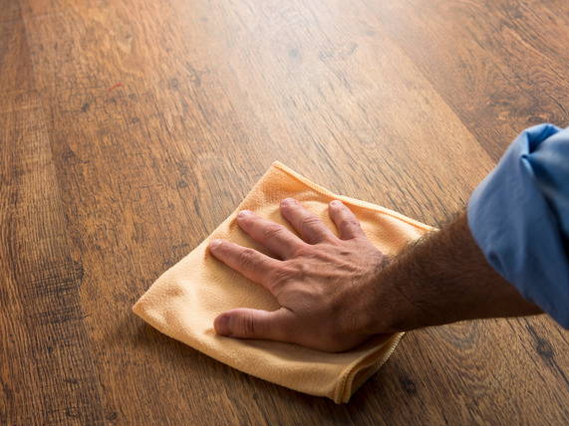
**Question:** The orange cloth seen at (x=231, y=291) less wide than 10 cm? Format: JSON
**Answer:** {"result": false}

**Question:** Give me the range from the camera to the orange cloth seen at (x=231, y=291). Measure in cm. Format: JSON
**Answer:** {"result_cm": 79.6}

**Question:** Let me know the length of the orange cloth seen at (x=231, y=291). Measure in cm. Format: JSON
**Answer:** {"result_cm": 28.0}

